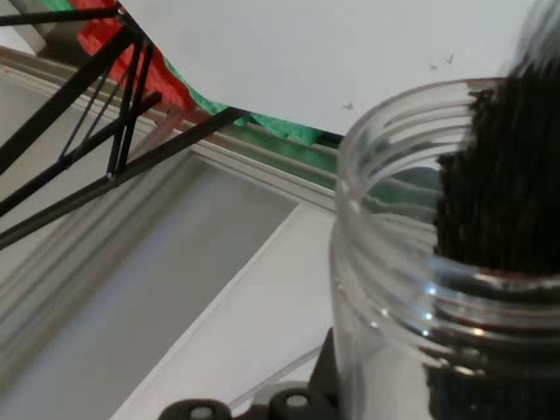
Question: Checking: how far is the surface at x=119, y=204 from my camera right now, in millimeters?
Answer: 1099

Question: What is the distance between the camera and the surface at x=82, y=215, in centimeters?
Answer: 110

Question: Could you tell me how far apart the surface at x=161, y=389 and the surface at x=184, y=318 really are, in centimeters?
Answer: 9

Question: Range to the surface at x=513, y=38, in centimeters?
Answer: 36

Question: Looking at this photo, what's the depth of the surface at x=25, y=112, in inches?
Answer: 70

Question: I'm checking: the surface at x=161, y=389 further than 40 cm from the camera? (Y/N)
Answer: Y

